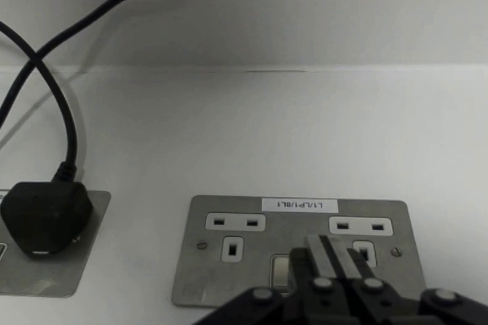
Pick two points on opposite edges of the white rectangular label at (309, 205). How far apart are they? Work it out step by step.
True size: about 5.1 cm
Edges: (262, 204), (338, 206)
Size in pixels = sqrt((338 - 262)^2 + (206 - 204)^2) = 76 px
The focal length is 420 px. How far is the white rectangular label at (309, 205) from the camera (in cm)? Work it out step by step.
Distance = focal length * true size / size in pixels = 420 * 5.1 / 76 = 28.2 cm
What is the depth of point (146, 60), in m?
0.402
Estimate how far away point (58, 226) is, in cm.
26.3
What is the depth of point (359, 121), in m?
0.341
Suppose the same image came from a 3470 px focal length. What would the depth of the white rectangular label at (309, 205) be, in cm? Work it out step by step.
Distance = focal length * true size / size in pixels = 3470 * 5.1 / 76 = 232.9 cm
